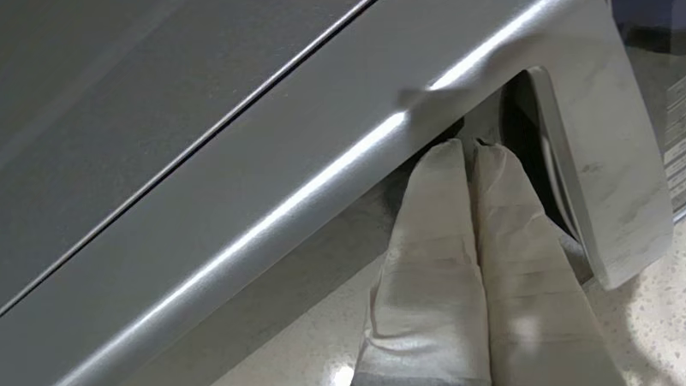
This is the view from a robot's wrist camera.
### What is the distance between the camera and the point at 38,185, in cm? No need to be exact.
15

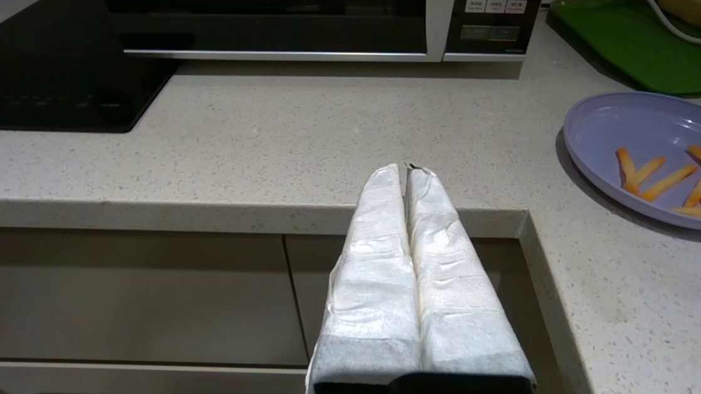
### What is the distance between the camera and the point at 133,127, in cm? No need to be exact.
44

